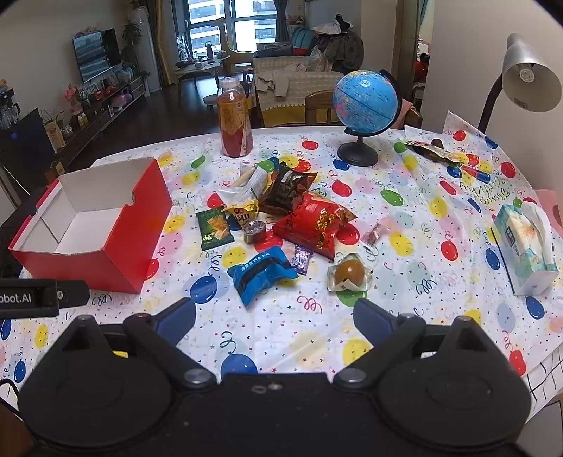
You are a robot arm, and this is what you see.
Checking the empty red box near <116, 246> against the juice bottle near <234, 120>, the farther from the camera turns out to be the juice bottle.
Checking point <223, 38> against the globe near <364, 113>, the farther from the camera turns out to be point <223, 38>.
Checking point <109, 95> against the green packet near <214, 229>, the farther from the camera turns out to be point <109, 95>.
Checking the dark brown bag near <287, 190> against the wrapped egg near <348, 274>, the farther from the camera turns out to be the dark brown bag.
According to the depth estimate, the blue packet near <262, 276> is 0.33 m from the camera.
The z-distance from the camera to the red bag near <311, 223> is 0.37 m.
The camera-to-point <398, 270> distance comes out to 0.36 m.
